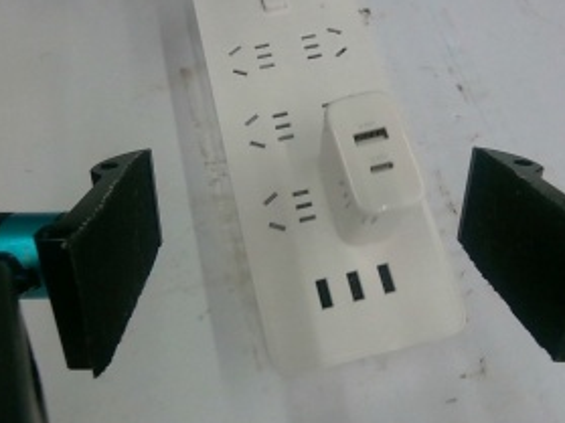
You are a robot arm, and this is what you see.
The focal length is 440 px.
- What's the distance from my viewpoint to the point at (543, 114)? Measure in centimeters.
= 24.9
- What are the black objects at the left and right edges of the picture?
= The gripper's fingers
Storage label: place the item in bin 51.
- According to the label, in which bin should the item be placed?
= Bin 51
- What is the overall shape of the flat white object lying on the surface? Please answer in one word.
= Rectangular
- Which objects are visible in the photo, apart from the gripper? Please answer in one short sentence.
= A white power strip and a white plug-in charger are visible on a pale surface.
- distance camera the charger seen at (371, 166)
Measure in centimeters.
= 15.5
